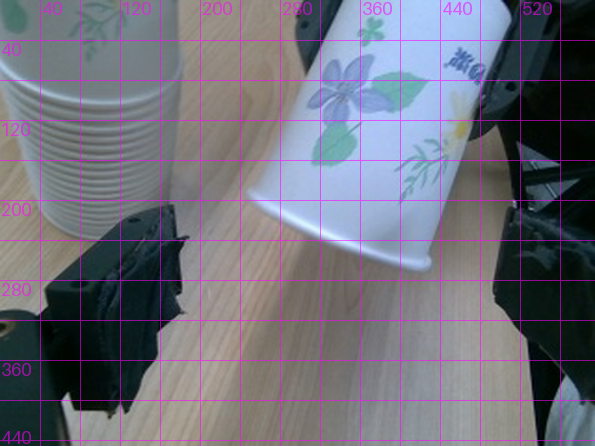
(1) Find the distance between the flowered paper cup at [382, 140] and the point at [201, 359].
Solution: 14.5 centimeters
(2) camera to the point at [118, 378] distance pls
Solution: 7.3 centimeters
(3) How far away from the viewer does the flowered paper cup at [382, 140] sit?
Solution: 11.4 centimeters
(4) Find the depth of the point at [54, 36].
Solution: 13.0 centimeters
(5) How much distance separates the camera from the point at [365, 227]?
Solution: 11.5 centimeters
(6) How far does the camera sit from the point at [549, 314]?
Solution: 7.1 centimeters
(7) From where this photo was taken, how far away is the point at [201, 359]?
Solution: 20.1 centimeters
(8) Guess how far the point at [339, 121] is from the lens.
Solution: 11.7 centimeters
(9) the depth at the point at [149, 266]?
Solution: 8.2 centimeters
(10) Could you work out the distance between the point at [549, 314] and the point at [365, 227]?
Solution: 5.3 centimeters
